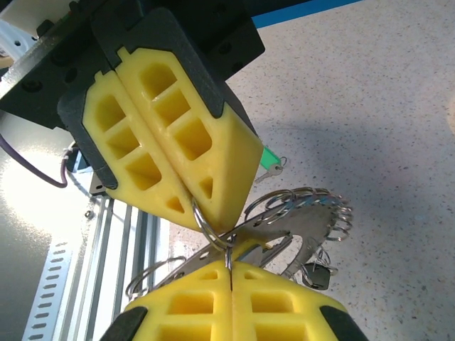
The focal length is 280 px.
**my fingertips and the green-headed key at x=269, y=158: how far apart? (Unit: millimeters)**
From the end effector fingertips to the green-headed key at x=269, y=158 it is 290 millimeters.

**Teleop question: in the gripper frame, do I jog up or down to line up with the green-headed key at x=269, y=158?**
In the gripper's own frame, the vertical direction toward the green-headed key at x=269, y=158 is down.

